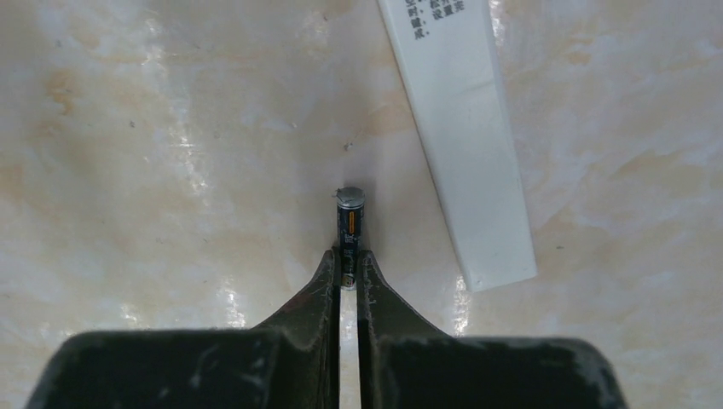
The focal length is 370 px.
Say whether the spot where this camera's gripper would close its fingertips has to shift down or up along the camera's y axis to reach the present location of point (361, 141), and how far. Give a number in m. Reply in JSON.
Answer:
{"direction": "up", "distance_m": 0.043}

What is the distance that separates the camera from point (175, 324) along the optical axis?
173mm

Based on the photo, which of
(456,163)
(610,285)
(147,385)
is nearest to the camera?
(147,385)

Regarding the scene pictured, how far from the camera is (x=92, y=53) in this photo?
11.6 cm

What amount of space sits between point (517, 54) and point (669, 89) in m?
0.051

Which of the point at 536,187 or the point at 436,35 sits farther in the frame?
the point at 536,187

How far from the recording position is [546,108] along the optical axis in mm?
120

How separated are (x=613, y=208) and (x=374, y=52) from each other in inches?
4.12

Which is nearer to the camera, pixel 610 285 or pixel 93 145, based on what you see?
pixel 93 145

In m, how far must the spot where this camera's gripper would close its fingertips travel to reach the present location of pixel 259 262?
0.039

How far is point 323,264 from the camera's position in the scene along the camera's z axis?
0.408ft

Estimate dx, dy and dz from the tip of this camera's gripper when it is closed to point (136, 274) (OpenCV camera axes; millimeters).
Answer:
(-94, 9, 11)

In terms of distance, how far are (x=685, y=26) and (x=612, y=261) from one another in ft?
0.280

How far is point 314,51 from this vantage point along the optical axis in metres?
0.114

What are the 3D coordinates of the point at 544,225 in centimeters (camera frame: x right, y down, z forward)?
(7.0, 0.7, 14.1)

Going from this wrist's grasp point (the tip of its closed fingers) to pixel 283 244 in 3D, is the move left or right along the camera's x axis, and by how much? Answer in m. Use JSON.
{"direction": "left", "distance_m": 0.028}

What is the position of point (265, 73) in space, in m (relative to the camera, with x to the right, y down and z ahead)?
(-0.031, -0.043, 0.118)

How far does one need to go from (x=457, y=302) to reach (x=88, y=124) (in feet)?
0.518

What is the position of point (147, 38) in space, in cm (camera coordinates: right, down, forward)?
(-6.7, -5.3, 11.4)

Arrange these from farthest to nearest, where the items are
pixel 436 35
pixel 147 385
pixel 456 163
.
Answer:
pixel 456 163
pixel 436 35
pixel 147 385

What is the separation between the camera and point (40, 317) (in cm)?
17.4

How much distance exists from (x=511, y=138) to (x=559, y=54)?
0.028m

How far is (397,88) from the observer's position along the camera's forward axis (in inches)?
4.68

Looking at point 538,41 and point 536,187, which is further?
point 536,187

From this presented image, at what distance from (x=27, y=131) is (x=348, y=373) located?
0.141 metres

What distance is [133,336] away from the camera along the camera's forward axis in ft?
0.111

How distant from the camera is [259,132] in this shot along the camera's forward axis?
0.417 feet
